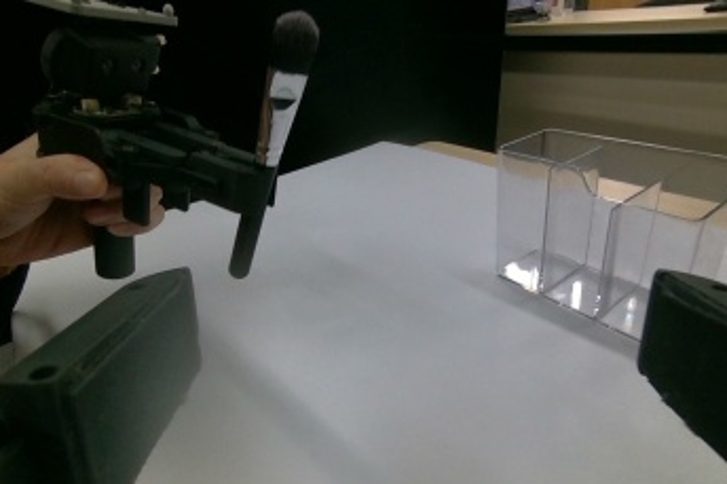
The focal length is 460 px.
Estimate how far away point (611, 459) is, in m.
0.212
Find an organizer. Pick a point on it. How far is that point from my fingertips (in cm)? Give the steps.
Where the fingertips would meet: at (411, 279), depth ≈ 11.2 cm
Organizer: at (613, 229), depth ≈ 25.8 cm
Ahead = object depth − fingertip depth = 25.8 − 11.2 = 14.6 cm
Right of the fingertips ≈ 12.6 cm
Down from the fingertips ≈ -2.0 cm
Distance = √(ahead² + right² + down²) = √(14.6² + 12.6² + (-2.0)²) = 19.4 cm
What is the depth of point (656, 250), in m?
0.244
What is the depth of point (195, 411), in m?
0.266
